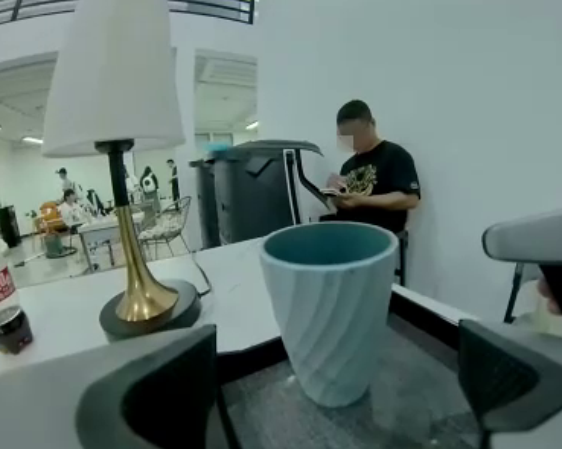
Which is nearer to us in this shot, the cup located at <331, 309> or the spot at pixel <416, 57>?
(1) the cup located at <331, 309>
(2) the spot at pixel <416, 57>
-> (1) the cup located at <331, 309>
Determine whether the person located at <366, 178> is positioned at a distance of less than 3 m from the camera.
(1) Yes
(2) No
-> (1) Yes
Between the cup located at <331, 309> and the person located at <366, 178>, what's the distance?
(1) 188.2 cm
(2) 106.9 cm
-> (2) 106.9 cm
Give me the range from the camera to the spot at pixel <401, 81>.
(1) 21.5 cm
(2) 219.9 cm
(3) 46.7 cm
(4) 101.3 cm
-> (4) 101.3 cm
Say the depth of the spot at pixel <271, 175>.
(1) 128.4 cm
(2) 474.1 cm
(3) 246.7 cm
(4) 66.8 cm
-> (1) 128.4 cm
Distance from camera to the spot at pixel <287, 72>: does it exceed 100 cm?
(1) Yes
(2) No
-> (1) Yes
